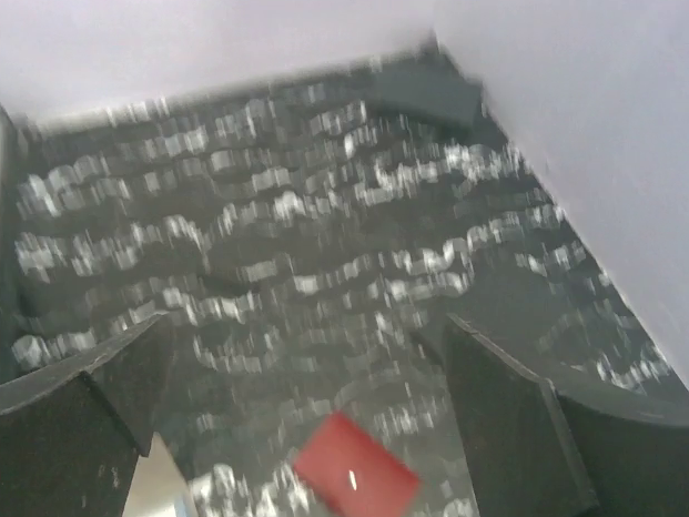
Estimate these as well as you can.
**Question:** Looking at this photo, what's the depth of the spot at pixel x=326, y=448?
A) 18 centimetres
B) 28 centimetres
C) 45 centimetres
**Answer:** C) 45 centimetres

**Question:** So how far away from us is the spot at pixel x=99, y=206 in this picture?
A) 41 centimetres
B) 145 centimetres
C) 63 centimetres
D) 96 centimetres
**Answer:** C) 63 centimetres

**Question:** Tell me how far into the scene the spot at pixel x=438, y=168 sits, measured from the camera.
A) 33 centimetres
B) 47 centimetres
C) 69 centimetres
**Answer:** C) 69 centimetres

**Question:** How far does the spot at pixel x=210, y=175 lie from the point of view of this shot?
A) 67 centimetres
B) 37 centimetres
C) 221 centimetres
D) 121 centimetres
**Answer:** A) 67 centimetres

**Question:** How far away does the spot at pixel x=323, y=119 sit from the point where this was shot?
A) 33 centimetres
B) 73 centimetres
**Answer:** B) 73 centimetres

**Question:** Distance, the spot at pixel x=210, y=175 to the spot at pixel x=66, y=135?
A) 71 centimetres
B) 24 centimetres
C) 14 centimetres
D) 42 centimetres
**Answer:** B) 24 centimetres

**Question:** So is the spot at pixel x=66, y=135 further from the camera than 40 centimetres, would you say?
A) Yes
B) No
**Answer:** A) Yes

